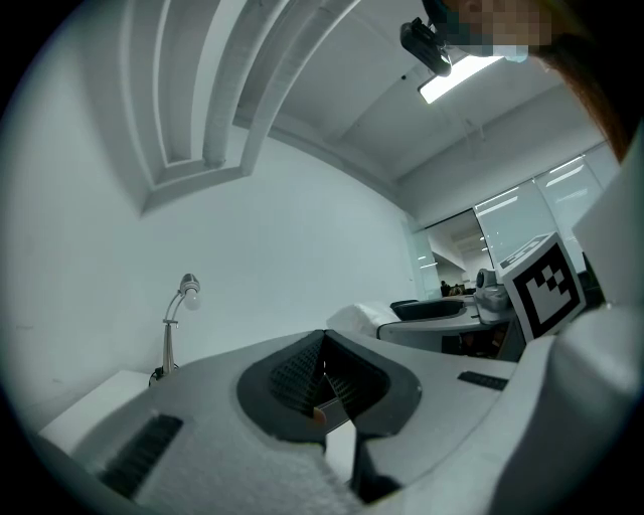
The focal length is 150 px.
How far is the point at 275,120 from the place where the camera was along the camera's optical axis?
55.44 inches

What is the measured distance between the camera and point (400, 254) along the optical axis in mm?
1712

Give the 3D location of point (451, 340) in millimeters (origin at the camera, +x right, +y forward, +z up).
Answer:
(103, 91, -68)

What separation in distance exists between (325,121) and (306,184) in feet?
4.58

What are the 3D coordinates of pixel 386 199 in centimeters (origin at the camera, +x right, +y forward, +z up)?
(90.3, 199.3, 81.2)

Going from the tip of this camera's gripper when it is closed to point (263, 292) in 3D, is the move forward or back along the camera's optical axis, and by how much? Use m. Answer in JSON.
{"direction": "forward", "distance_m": 0.627}

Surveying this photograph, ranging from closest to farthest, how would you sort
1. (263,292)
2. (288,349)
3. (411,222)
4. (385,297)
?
(288,349)
(263,292)
(385,297)
(411,222)

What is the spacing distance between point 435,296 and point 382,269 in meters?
1.29

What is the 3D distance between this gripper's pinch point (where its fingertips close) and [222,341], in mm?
721

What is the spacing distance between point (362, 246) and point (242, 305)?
1.04m

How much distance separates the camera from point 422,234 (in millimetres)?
2293

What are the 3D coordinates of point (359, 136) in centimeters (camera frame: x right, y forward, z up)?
(58.0, 201.4, 192.2)

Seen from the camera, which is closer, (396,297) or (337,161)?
(396,297)

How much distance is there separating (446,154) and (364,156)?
1546 mm

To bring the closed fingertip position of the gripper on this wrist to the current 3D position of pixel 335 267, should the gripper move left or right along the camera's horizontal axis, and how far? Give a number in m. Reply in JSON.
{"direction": "right", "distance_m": 0.079}

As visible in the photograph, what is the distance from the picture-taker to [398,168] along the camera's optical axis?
2569 millimetres

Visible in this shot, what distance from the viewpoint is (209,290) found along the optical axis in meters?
0.60

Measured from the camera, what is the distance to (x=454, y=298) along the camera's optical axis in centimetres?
15.7

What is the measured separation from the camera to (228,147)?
0.85 m

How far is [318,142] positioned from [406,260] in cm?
190.1

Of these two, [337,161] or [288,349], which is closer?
[288,349]

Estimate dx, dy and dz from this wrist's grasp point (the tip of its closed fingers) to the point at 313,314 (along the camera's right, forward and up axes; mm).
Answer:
(-66, 747, -286)

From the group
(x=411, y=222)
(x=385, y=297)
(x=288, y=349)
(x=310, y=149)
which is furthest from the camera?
(x=411, y=222)

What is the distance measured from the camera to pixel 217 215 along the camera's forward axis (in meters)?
0.71

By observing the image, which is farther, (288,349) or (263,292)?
(263,292)

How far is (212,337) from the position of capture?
1.772ft

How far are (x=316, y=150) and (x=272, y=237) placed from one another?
4.838ft
